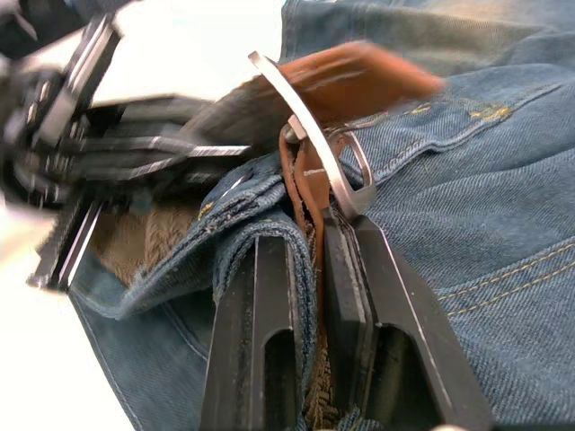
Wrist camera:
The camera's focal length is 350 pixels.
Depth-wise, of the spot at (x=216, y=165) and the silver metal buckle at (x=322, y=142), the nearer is the silver metal buckle at (x=322, y=142).
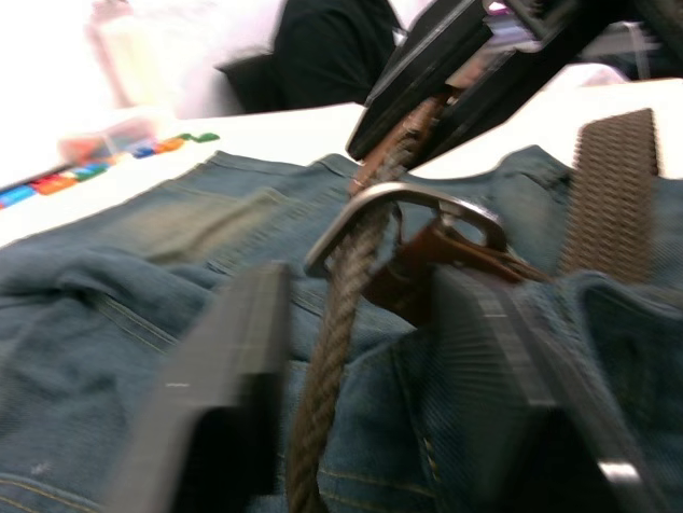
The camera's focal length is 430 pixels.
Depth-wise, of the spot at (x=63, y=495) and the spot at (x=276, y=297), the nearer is the spot at (x=276, y=297).
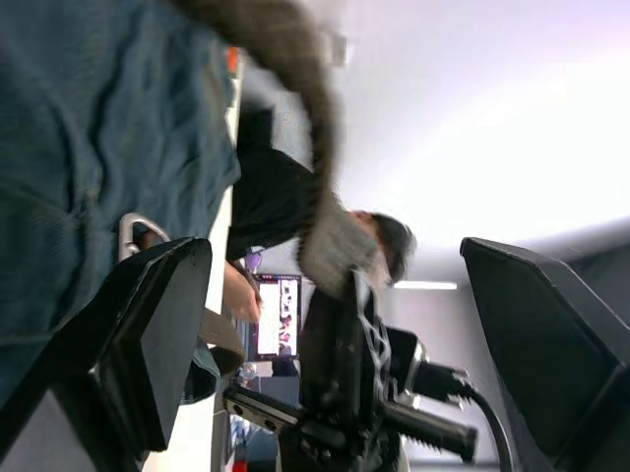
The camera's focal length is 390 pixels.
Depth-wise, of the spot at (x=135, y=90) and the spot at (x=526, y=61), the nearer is the spot at (x=135, y=90).
